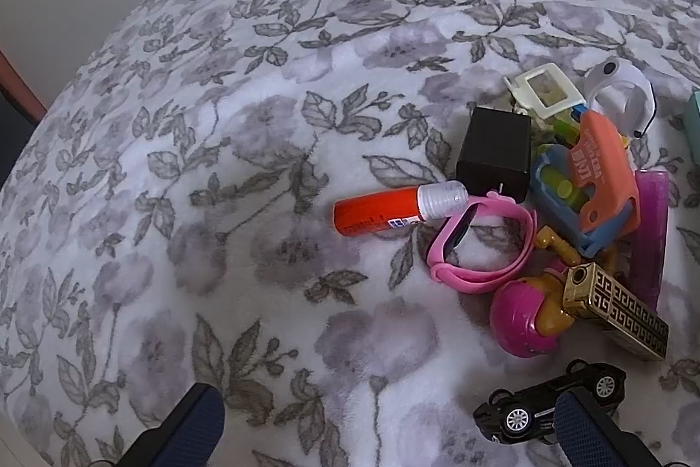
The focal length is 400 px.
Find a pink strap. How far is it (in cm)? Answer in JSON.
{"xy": [463, 279], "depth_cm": 20.1}
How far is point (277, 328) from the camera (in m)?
0.221
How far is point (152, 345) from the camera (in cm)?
23.0
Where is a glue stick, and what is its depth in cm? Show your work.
Location: (402, 207)
Endpoints: (333, 221), (468, 194)
Span in pixels = sqrt((468 - 333)^2 + (221 - 194)^2) = 138 px
Real span ≈ 7.6 cm
Distance = focal length * real span / span in pixels = 400 * 7.6 / 138 = 22.0 cm
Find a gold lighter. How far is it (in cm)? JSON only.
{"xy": [592, 294], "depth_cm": 14.7}
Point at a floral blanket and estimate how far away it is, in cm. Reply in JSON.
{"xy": [158, 244], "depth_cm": 26.2}
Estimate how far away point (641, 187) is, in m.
0.163
